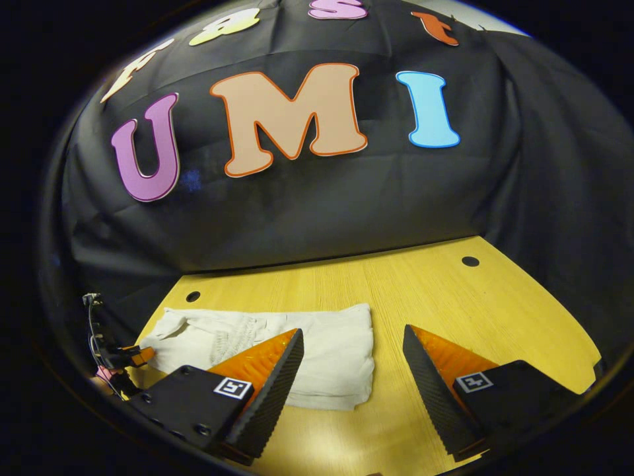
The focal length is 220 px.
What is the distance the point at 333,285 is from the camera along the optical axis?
53.6cm

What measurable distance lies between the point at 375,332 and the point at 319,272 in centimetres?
26.7

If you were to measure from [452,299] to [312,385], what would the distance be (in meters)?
0.371

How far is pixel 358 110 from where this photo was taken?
0.386 metres

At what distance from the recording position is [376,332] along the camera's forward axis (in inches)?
14.60

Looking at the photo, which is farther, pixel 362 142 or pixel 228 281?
pixel 228 281

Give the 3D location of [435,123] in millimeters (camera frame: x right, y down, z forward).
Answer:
(270, -319, 383)

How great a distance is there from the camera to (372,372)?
290 mm

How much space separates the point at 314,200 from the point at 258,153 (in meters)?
0.191

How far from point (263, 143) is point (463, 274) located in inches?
24.65

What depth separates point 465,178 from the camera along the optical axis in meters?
0.457

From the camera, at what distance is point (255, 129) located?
0.411 metres

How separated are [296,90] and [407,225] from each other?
1.595ft

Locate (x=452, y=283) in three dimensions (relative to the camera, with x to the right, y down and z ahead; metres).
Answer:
(0.337, 0.131, 0.447)

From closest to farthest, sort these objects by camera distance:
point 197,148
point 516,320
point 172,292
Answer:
point 516,320, point 197,148, point 172,292

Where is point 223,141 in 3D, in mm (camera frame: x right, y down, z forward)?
(-232, -261, 426)

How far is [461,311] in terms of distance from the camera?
36.5 centimetres

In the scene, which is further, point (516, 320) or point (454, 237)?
point (454, 237)

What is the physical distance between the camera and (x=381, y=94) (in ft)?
1.177

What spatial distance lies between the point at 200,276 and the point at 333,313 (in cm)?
52.4

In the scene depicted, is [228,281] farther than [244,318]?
Yes

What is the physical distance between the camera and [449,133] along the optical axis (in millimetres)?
391

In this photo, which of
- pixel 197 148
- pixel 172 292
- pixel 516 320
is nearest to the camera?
pixel 516 320
